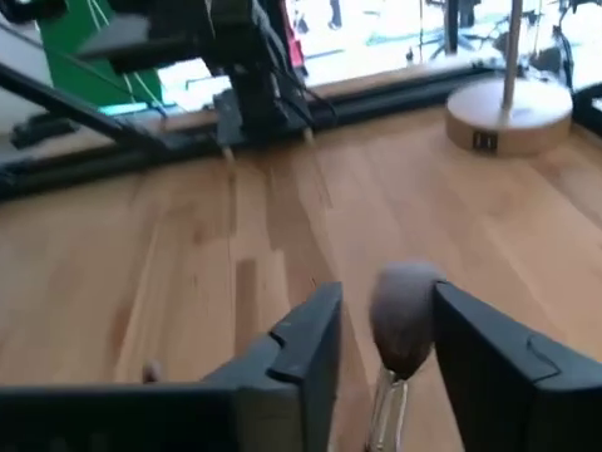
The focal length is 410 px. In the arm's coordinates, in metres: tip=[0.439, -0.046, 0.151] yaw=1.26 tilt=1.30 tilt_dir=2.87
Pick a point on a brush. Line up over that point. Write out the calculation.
Brush: pixel (401, 329)
Where the gripper would land: (394, 307)
Gap right in the image ~ 0.001 m
Gap up in the image ~ -0.005 m
Image right, in the arm's axes = (cos(yaw), sin(yaw)) = (cos(1.26), sin(1.26)) = (0.306, 0.952)
Image up, in the arm's axes = (-sin(yaw), cos(yaw)) = (-0.952, 0.306)
Move = gap right * image right + gap up * image up = 0.001 * (0.306, 0.952) + (-0.005) * (-0.952, 0.306) = (0.005, -0.001) m
New position = tip + move = (0.439, -0.046) + (0.005, -0.001) = (0.444, -0.047) m
Length of the move = sqrt(0.005**2 + (-0.001)**2) = 0.005 m
Lined up to begin with (within 0.02 m)? 0.005 < 0.02, so yes
